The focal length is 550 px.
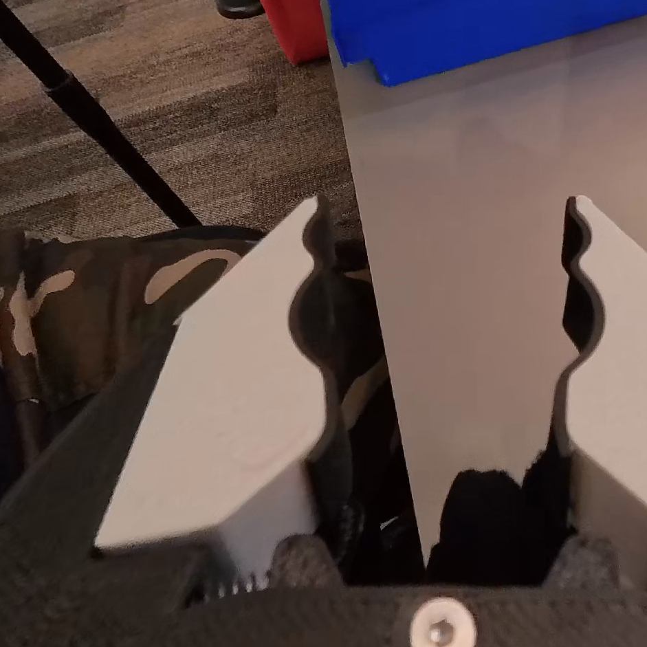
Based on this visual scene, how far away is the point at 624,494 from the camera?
62mm

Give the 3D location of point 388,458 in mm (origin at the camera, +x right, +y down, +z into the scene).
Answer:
(40, 70, 308)

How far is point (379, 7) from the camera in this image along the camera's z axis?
11.31 inches

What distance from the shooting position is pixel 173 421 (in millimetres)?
82

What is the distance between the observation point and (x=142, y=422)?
0.273ft

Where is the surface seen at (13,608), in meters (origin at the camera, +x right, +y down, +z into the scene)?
(-0.028, 0.027, 0.067)

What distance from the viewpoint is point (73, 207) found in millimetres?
1540

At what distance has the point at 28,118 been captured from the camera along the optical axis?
1.815 m

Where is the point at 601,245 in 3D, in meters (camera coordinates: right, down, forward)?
(0.055, -0.015, 0.099)

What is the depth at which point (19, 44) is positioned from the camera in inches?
24.24

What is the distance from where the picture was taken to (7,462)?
28.5 centimetres

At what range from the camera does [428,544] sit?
0.696 ft
